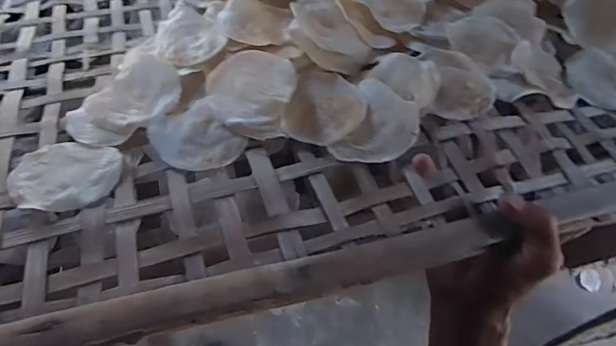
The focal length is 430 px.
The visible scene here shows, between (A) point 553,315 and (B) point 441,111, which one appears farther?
(A) point 553,315

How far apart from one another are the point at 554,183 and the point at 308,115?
0.207 meters

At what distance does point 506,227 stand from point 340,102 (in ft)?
0.523

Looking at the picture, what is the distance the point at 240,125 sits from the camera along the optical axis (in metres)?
0.343

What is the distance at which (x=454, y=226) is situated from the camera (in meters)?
0.317

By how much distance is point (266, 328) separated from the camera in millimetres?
1335

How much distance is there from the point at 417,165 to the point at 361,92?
0.260ft

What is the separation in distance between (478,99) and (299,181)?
18.0 centimetres

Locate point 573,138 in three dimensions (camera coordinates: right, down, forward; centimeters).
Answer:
(23.4, -3.0, 39.8)

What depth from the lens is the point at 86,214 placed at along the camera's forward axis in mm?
292

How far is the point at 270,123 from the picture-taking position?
0.347 meters

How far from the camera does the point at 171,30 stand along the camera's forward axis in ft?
1.394

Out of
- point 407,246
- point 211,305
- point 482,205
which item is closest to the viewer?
point 211,305

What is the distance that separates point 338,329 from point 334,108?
1.125m

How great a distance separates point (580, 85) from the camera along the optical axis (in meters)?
0.441

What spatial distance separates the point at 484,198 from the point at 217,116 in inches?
8.63

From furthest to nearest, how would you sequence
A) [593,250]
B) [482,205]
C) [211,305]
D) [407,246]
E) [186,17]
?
[593,250]
[186,17]
[482,205]
[407,246]
[211,305]

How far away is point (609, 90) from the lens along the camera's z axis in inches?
17.24

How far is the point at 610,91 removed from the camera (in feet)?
1.436

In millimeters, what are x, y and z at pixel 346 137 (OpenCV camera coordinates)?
(30, -28, 349)

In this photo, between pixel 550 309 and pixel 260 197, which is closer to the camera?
pixel 260 197

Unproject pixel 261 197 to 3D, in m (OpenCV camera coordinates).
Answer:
(-0.034, 0.018, 0.317)

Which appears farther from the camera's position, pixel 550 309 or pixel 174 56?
pixel 550 309
